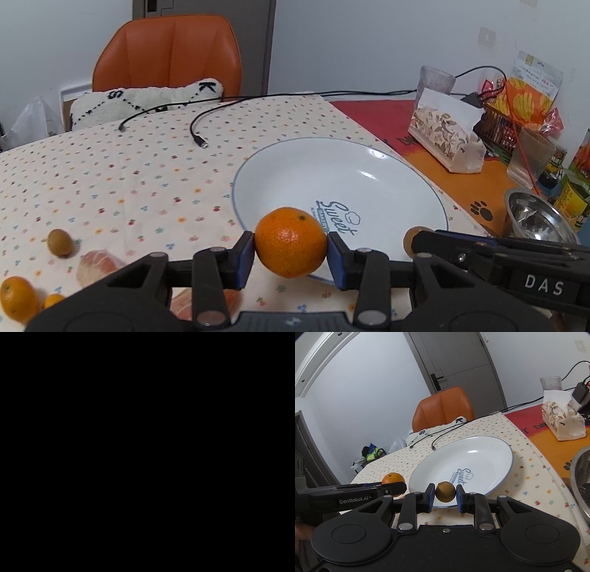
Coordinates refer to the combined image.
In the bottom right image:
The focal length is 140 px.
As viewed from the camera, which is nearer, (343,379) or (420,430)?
(420,430)

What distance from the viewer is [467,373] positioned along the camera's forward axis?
1.487m

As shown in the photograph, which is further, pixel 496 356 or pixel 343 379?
pixel 343 379

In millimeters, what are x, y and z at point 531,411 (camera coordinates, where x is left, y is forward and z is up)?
(-317, 429, 158)

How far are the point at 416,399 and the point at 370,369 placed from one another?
859 mm

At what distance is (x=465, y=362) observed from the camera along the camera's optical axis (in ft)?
4.657

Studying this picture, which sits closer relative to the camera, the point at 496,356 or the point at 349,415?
the point at 496,356

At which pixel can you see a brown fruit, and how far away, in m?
(445, 491), 0.125 m

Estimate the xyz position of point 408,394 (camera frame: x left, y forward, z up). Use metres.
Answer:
(0.489, 1.628, 0.768)

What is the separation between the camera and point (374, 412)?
171.9 centimetres

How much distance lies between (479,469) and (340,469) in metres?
3.002

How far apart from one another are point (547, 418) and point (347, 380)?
92.77 inches

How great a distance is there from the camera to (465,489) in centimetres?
24.1

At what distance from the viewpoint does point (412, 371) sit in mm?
1481

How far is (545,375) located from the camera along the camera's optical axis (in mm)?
615

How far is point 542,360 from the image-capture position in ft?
1.833

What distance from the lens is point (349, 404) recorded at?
1646mm

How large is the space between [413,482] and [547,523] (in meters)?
0.255
